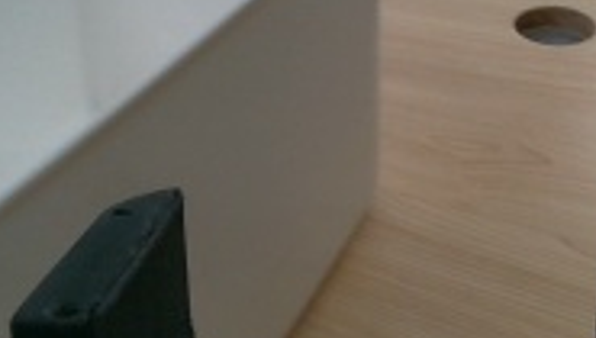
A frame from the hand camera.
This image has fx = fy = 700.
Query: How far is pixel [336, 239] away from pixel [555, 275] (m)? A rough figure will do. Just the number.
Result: 0.09
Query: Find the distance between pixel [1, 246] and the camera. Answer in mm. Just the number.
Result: 109
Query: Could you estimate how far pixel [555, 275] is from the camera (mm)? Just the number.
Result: 281
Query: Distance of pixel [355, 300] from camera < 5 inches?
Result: No.
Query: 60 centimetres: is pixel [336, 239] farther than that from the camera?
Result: No.
